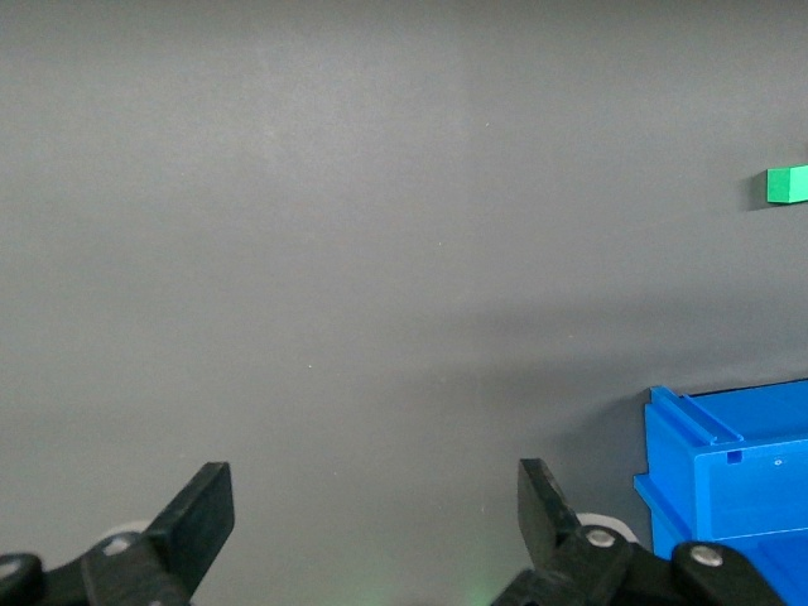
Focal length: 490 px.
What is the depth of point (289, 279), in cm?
56.0
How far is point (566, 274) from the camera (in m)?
0.550
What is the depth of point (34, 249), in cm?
55.9
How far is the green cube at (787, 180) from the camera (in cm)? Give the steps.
Actual size ~ 3.6 cm
Edges: (787, 167), (787, 202)
Apparent size = 202 - 167 = 35 px
Depth = focal length * actual size / apparent size = 490 * 3.6 / 35 = 50.4 cm
